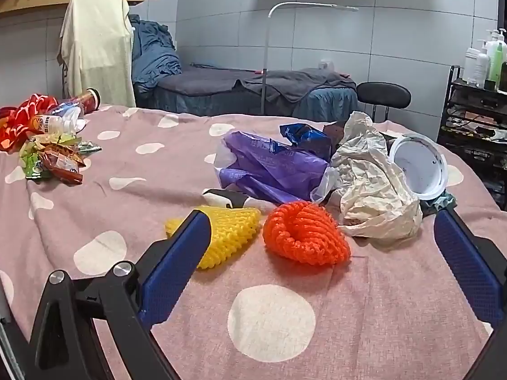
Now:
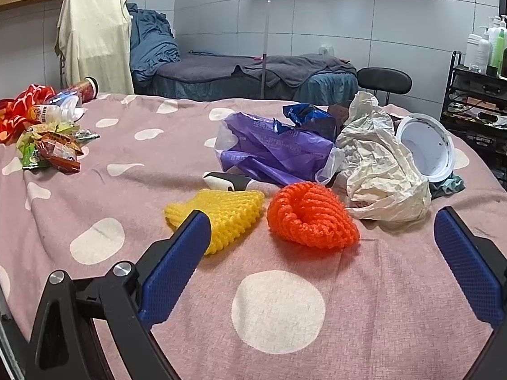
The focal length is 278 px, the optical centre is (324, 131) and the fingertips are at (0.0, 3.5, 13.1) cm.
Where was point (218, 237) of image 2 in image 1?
[216, 252]
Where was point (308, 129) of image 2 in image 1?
[303, 148]
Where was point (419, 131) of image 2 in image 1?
[413, 150]
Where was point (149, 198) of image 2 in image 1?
[149, 212]
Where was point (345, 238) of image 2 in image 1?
[336, 256]
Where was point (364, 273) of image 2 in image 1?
[353, 289]
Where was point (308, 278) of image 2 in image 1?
[300, 292]
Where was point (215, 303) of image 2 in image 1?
[212, 314]
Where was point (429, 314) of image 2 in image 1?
[414, 328]
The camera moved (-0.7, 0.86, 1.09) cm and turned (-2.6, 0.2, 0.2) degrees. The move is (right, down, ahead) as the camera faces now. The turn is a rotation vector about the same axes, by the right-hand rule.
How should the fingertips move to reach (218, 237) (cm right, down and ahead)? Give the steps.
Same point in image 1: (216, 252)
Lens distortion: too large to triangulate
Estimated depth ≈ 20.2 cm
Right of the camera ≈ -8.6 cm
Down from the camera ≈ 8.6 cm
Offset = (right, down, depth) − fingertips = (-8.6, 8.6, 20.2) − (0.0, 3.5, 13.1) = (-8.6, 5.1, 7.1) cm
Would the fingertips close on that exact spot? no
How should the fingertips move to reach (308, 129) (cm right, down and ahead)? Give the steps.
Same point in image 1: (303, 148)
Lens distortion: small
Corrected for the turn = (303, 148) rotated by (2.6, -0.2, -0.2) degrees = (302, 135)
Shift in x = 302 − 308 = -6 px, too small to triangulate
Estimated depth ≈ 33.5 cm
Right of the camera = (x − centre x) × depth ÷ focal length = (308 − 324) × 33.5 ÷ 278 = -1.9 cm
Down from the camera = (y − centre y) × depth ÷ focal length = (129 − 131) × 33.5 ÷ 278 = -0.2 cm
Offset = (right, down, depth) − fingertips = (-1.9, -0.2, 33.5) − (0.0, 3.5, 13.1) = (-1.9, -3.7, 20.4) cm
Would the fingertips close on that exact spot? no
